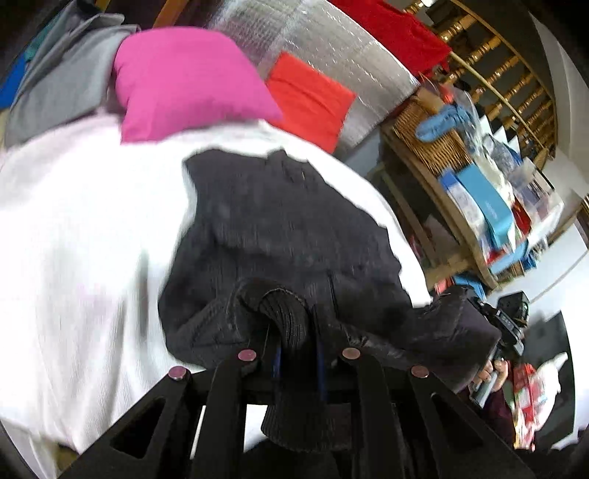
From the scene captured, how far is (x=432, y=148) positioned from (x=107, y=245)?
3.428 ft

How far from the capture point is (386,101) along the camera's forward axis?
2.865ft

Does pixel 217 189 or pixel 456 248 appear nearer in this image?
pixel 217 189

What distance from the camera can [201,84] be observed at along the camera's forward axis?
330 millimetres

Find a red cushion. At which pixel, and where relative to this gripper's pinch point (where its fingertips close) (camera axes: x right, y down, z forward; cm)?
(309,100), offset (6.6, -66.4, 64.1)

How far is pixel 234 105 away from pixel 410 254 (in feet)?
2.442

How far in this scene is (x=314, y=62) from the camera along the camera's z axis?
28.93 inches

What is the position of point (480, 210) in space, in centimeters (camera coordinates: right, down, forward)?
(67.9, -15.6, 60.7)

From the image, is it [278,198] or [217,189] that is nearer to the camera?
[217,189]

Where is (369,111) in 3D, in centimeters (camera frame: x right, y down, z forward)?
(38.3, -72.1, 93.7)

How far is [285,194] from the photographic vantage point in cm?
44.1

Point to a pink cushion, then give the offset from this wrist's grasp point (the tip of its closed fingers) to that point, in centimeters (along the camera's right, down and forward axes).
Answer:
(184,81), offset (-21.2, -37.0, 17.6)

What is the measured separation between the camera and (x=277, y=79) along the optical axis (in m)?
0.708

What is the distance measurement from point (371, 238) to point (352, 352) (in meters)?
0.452

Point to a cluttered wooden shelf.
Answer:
(471,184)

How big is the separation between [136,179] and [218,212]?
153mm

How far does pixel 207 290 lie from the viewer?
23.8cm

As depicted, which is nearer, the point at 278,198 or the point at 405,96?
the point at 278,198

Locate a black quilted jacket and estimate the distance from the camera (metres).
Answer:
(280, 228), 0.336 metres

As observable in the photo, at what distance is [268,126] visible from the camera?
2.032ft

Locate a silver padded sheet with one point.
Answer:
(331, 52)

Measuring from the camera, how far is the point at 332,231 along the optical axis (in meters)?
0.419

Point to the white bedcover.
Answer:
(81, 258)
